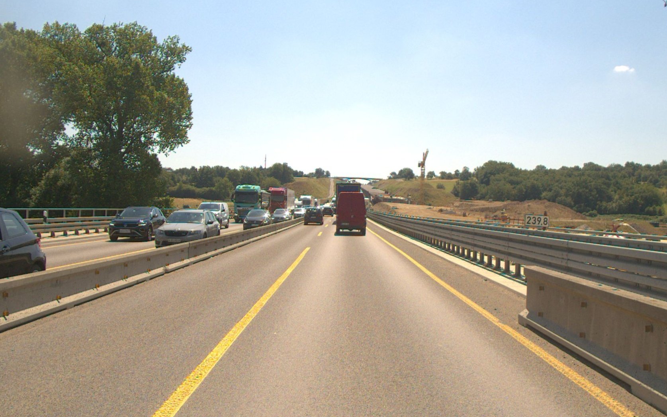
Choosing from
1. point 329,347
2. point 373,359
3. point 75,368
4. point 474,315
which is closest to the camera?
point 75,368

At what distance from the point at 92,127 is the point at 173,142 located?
30.0 ft

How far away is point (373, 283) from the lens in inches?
543

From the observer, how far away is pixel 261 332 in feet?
26.7

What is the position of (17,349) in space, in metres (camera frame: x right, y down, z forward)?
(-3.40, 1.44, 6.98)

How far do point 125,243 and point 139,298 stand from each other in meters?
16.7

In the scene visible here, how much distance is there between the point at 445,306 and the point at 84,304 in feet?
19.2

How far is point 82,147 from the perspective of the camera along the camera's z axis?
2872 inches

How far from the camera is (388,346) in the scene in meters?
7.39

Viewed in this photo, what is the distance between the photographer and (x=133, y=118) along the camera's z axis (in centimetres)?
7292

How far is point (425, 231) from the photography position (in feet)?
100

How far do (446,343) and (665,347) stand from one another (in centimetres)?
273

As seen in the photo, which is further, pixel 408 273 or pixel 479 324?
pixel 408 273

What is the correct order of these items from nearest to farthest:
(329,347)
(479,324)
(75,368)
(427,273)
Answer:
1. (75,368)
2. (329,347)
3. (479,324)
4. (427,273)

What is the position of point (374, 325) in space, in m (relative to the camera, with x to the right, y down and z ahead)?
(0.56, 1.52, 8.72)

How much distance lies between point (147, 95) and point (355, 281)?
65.0 m

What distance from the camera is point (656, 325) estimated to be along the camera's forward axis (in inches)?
217

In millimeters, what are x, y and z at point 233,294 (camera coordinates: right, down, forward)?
(-1826, 1488, 11745)

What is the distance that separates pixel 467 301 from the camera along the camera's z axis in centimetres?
1121

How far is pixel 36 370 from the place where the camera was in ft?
20.3

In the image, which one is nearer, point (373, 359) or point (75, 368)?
point (75, 368)

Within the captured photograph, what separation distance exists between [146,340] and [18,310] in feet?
6.60

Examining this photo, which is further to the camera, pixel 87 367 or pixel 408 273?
pixel 408 273
